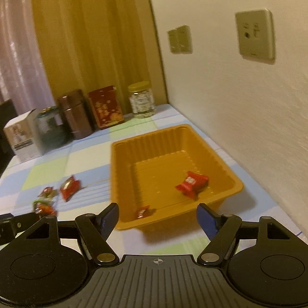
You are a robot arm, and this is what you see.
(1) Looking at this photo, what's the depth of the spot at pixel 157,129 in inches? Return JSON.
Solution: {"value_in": 24.7}
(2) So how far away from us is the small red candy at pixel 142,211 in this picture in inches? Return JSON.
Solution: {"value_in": 12.4}
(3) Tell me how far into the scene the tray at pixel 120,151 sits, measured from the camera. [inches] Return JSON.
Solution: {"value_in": 17.8}
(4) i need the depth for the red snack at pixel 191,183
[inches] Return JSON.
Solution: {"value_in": 13.3}
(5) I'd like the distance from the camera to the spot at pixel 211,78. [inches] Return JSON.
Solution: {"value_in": 15.7}
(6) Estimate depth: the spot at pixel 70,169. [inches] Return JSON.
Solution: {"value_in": 20.8}
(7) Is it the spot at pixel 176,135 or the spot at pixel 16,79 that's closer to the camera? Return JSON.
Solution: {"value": "spot at pixel 176,135"}
